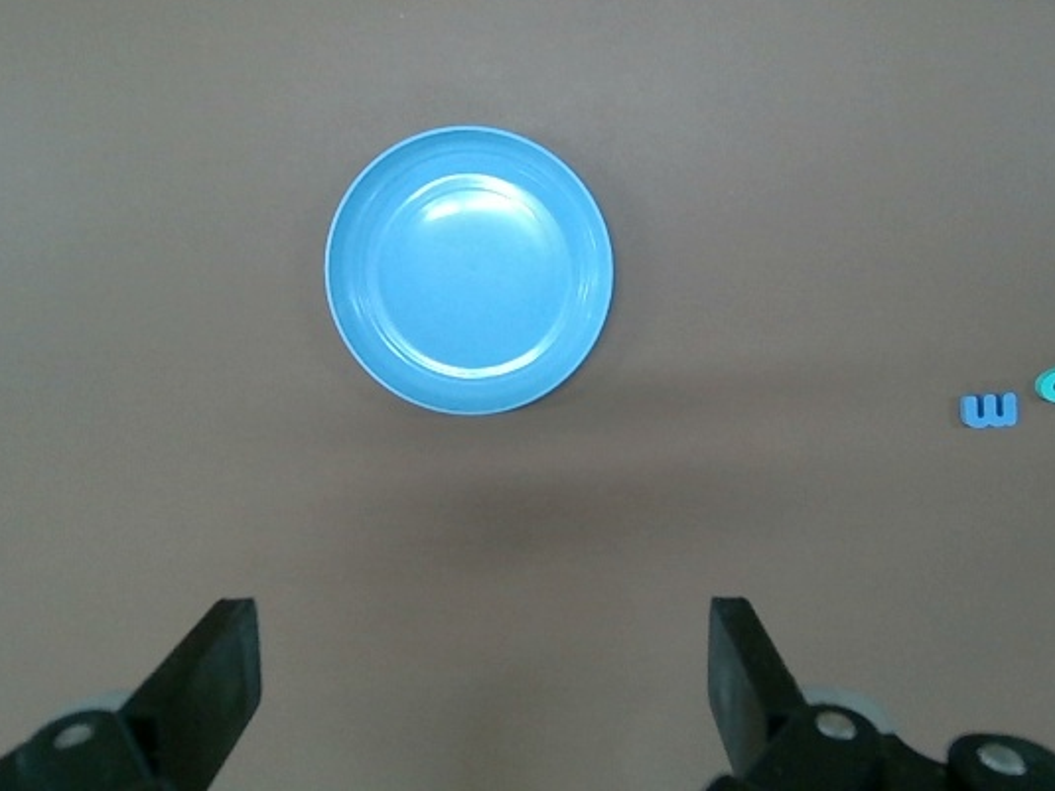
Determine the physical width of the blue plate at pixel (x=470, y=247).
about 0.195 meters
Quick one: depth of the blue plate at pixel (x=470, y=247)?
about 0.539 meters
